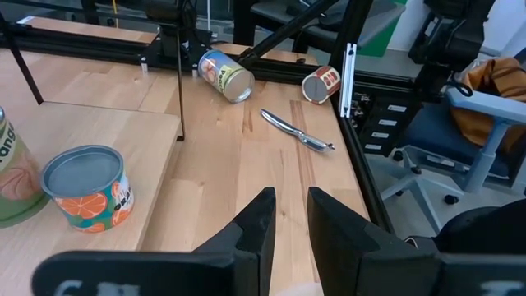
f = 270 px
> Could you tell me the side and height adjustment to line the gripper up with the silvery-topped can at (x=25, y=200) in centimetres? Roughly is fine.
Left 24 cm, down 7 cm.
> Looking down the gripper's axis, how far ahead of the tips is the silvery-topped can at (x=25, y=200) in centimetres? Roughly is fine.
12 cm.
